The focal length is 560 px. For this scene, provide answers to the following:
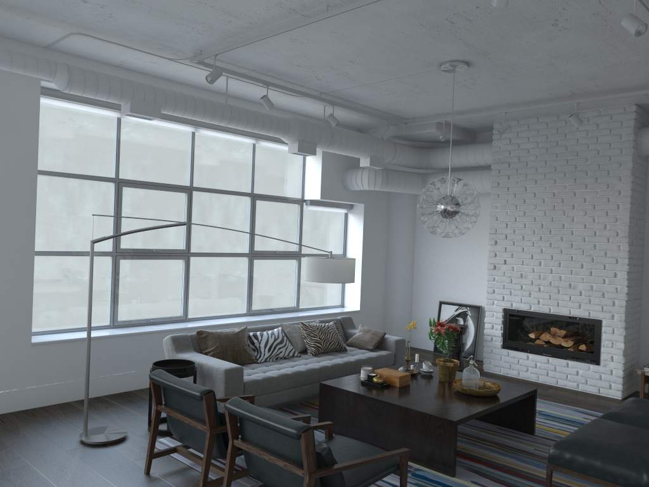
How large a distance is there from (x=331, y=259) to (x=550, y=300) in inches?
135

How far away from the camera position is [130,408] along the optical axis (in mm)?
5144

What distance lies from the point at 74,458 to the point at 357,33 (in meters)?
3.76

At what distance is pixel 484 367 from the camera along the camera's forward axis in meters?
7.25

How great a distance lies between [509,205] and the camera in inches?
278

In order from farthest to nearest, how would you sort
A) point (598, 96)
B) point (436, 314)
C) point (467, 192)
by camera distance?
point (436, 314)
point (467, 192)
point (598, 96)

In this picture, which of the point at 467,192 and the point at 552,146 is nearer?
the point at 552,146

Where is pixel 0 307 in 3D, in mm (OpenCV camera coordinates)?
(-2785, 554, 4837)

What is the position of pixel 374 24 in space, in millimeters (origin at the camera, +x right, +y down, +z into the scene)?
(373, -1620, 4157)

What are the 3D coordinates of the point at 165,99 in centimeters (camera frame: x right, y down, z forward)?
(-145, -131, 512)

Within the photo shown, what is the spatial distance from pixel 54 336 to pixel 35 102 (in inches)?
85.2

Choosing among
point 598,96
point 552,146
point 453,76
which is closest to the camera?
point 453,76

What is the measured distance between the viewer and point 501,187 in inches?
281

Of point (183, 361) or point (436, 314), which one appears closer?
point (183, 361)

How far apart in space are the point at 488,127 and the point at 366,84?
103 inches

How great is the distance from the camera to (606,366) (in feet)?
20.5

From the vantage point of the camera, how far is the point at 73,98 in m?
5.44

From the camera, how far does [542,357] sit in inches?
265

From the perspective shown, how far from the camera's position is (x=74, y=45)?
16.2ft

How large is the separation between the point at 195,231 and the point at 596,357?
758 inches

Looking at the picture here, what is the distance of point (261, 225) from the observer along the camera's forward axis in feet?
88.9

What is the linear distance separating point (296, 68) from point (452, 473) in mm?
3736

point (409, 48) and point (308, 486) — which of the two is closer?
point (308, 486)
